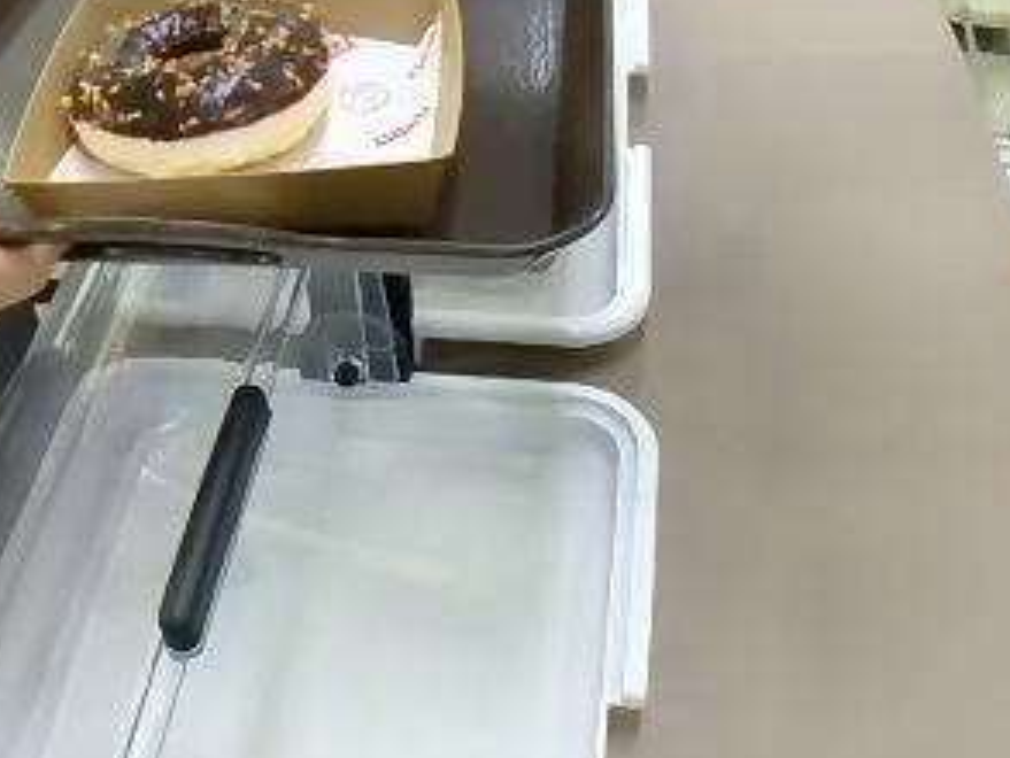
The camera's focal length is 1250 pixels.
how wide the chocolate donut seen at (205, 84) is? In centimeters, please. Use a full sentence. Answer: The real-world width of the chocolate donut seen at (205, 84) is close to 9.6 cm.
What's the depth of the chocolate donut seen at (205, 84) in this frame? In centimeters, please. Use a full sentence. Answer: The estimated depth of the chocolate donut seen at (205, 84) from the camera is 42.2 cm.
Can you tell how far the cardboard box seen at (391, 5) is from the camera? In centimeters, please. Use a full sentence. Answer: In this image, the depth of the cardboard box seen at (391, 5) is roughly 46.9 cm.
